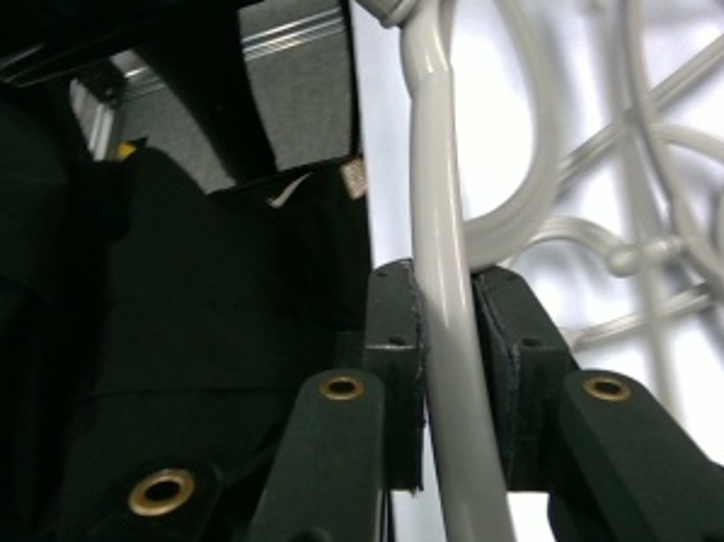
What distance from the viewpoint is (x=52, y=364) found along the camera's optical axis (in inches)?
11.71

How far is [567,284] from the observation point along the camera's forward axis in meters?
0.24

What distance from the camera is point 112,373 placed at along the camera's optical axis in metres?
0.31

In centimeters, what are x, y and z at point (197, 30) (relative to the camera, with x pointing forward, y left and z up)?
(46.1, 14.1, 20.7)

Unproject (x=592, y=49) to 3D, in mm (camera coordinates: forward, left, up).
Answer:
(289, -130, 126)

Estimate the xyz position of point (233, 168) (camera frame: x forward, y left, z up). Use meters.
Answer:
(0.622, 0.148, 0.119)

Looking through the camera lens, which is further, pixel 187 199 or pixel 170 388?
pixel 187 199

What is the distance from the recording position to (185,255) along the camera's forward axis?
35.1cm

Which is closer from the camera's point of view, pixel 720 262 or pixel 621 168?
pixel 720 262

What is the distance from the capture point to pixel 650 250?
20.7cm

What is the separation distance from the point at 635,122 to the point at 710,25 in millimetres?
86

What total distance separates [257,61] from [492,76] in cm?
132.5

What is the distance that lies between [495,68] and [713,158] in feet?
0.43

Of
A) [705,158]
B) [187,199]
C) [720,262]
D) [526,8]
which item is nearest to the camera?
[720,262]

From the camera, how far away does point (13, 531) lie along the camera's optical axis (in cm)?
28.2

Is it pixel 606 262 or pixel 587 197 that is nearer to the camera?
pixel 606 262

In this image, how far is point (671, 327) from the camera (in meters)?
0.21

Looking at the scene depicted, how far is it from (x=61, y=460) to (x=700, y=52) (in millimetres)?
402

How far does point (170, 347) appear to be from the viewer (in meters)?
0.32

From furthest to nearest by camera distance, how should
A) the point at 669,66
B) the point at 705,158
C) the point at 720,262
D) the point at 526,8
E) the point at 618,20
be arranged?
the point at 526,8 > the point at 618,20 > the point at 669,66 > the point at 705,158 > the point at 720,262

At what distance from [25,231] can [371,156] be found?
0.631 ft

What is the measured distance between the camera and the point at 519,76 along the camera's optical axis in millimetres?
298

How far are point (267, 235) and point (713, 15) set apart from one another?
306mm
